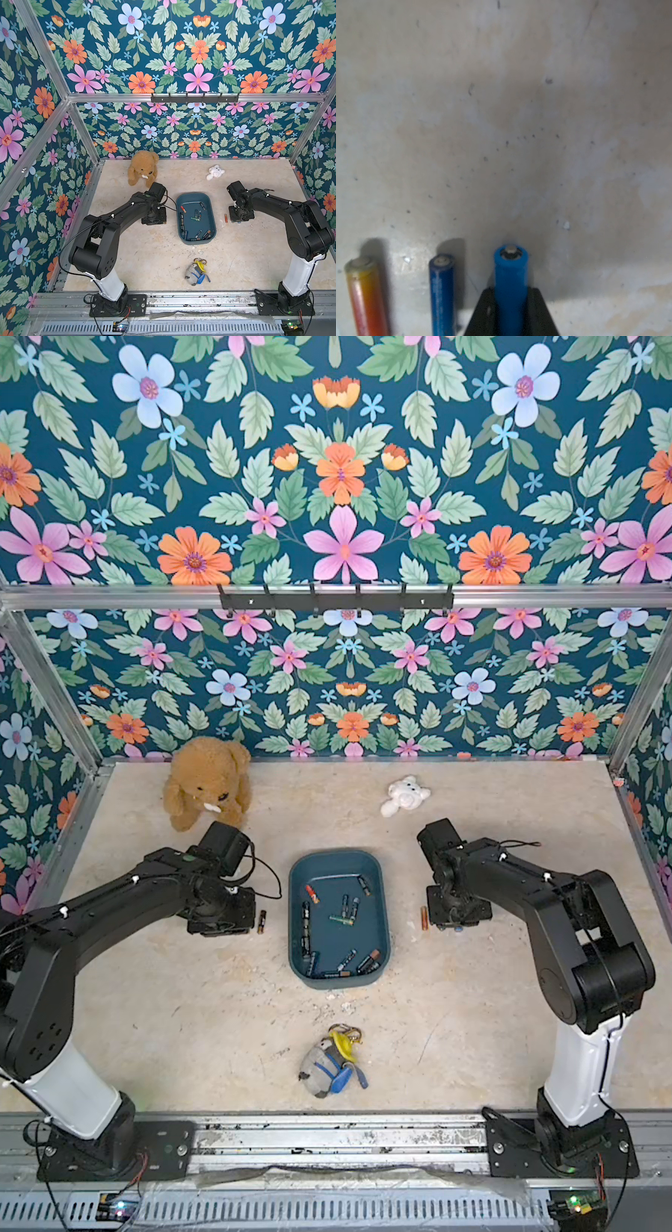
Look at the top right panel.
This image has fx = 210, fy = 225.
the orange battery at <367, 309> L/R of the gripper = left
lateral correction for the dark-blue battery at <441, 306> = left
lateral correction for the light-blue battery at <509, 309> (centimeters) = 0.3 to the right
